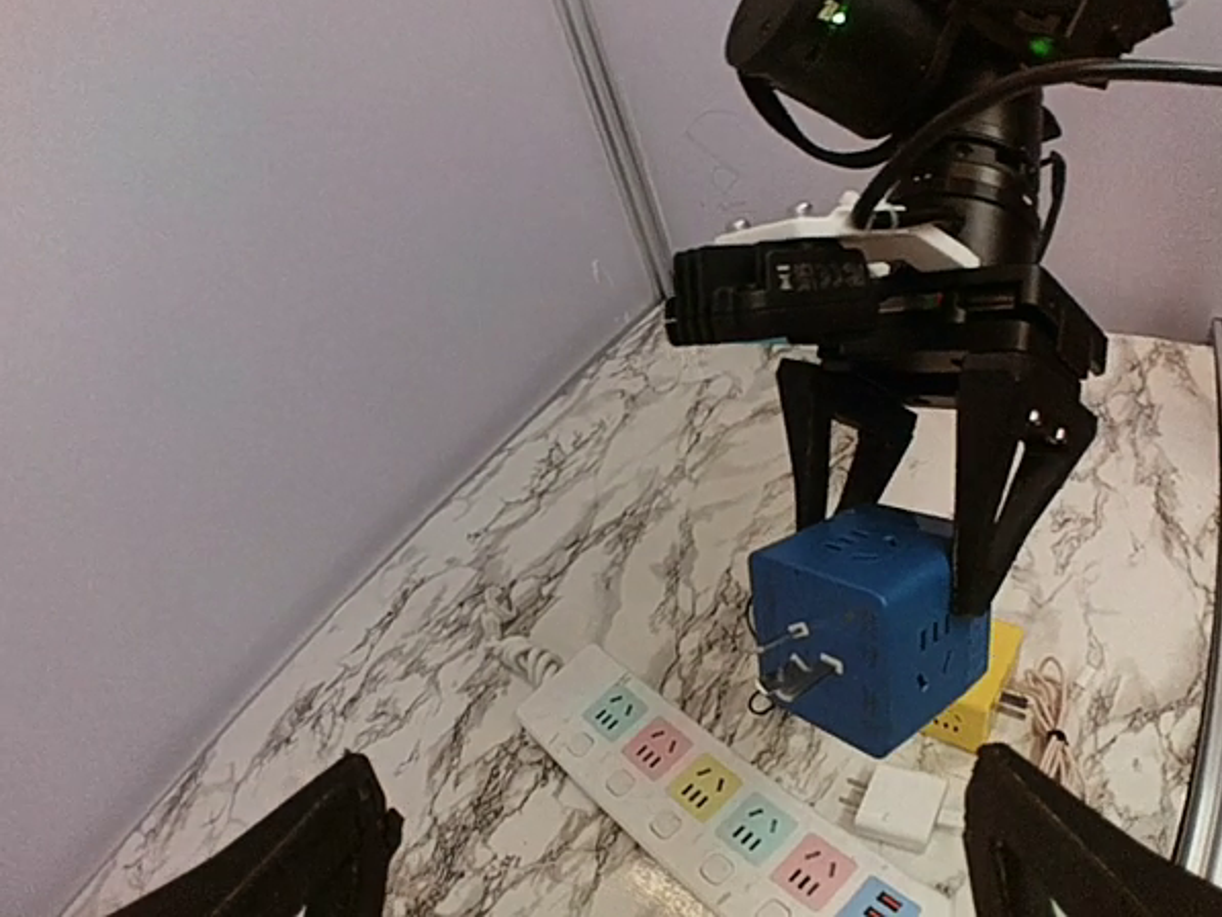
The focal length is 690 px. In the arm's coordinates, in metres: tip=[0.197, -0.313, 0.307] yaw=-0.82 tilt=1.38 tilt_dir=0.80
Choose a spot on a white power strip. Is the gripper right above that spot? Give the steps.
White power strip: at (752, 850)
Spot straight below the gripper: below the image
Error right in the image ≈ -0.033 m
Error up in the image ≈ 0.089 m
Image right, in the arm's axes = (cos(yaw), sin(yaw)) = (cos(-0.82), sin(-0.82)) = (0.682, -0.731)
Image up, in the arm's axes = (-sin(yaw), cos(yaw)) = (0.731, 0.682)
Move = error right · image right + error up · image up = -0.033 · (0.682, -0.731) + 0.089 · (0.731, 0.682) = (0.043, 0.085) m
Goal = tip + move = (0.197, -0.313) + (0.043, 0.085) = (0.240, -0.228) m
Distance to move = √(0.043² + 0.085²) = 0.095 m
Lined up (within 0.02 m)? 0.095 ≥ 0.02, so no
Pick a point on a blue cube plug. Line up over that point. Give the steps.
Blue cube plug: at (866, 656)
Spot straight below the gripper: below the image
Error right in the image ≈ 0.036 m
Error up in the image ≈ 0.071 m
Image right, in the arm's axes = (cos(yaw), sin(yaw)) = (cos(-0.82), sin(-0.82)) = (0.682, -0.731)
Image up, in the arm's axes = (-sin(yaw), cos(yaw)) = (0.731, 0.682)
Move = error right · image right + error up · image up = 0.036 · (0.682, -0.731) + 0.071 · (0.731, 0.682) = (0.076, 0.022) m
Goal = tip + move = (0.197, -0.313) + (0.076, 0.022) = (0.273, -0.291) m
Distance to move = √(0.076² + 0.022²) = 0.079 m
Lined up to begin with (within 0.02 m)? 0.079 ≥ 0.02, so no
